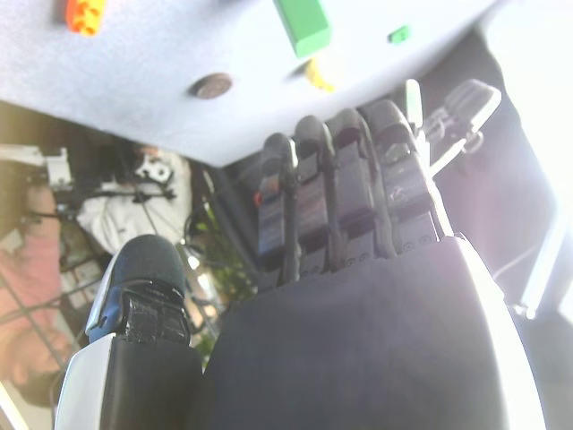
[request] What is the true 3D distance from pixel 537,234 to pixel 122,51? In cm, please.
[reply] They're about 77.3 centimeters apart.
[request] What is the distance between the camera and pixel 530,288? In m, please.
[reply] It's roughly 0.599 meters from the lens.
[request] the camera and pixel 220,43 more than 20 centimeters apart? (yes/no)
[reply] yes
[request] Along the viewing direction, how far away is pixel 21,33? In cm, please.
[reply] Roughly 16.8 centimeters from the viewpoint.
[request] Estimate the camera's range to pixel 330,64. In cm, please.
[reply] I'd say 38.8 centimeters.
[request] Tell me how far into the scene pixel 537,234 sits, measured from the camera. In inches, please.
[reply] That's 24.9 inches.
